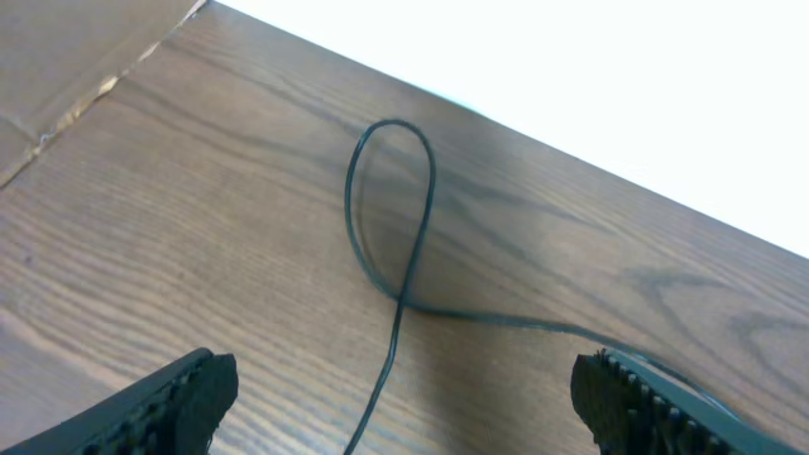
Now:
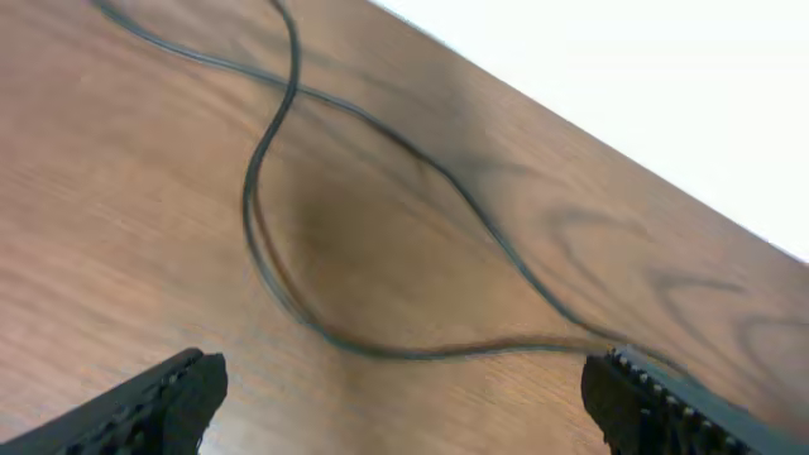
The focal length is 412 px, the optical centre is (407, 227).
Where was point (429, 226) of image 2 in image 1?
[625, 339]
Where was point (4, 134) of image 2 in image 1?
[309, 285]
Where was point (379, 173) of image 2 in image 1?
[576, 293]
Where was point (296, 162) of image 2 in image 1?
[509, 289]
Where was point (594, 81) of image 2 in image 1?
[763, 197]
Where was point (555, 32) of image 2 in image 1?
[723, 162]
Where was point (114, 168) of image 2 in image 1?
[380, 305]
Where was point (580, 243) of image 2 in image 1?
[770, 347]
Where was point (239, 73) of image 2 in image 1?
[455, 219]
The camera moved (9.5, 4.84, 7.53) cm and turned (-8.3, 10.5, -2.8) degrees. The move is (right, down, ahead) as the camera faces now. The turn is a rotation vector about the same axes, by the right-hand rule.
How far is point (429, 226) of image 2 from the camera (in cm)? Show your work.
Match in image 1: (625, 339)
Lens distortion: small
Corrected for the turn = (625, 339) rotated by (8.3, -10.5, 2.8) degrees = (528, 279)
Disparity in x = 528 - 429 = 99 px
Pixels from centre = 528 - 407 = 121 px
Depth = (focal length * move right - pixels from centre * move ahead) / disparity = (412 * 9.5 - 121 * 7.53) / 99 = (3914 - 911.13) / 99 = 3002.87 / 99 = 30.3 cm
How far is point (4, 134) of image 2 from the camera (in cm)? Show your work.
Match in image 1: (309, 285)
Lens distortion: small
Corrected for the turn = (309, 285) rotated by (8.3, -10.5, 2.8) degrees = (224, 220)
Disparity in x = 224 - 4 = 220 px
Pixels from centre = 224 - 407 = -183 px
Depth = (focal length * move right - pixels from centre * move ahead) / disparity = (412 * 9.5 - (-183) * 7.53) / 220 = (3914 - (-1377.99)) / 220 = 5291.99 / 220 = 24.1 cm
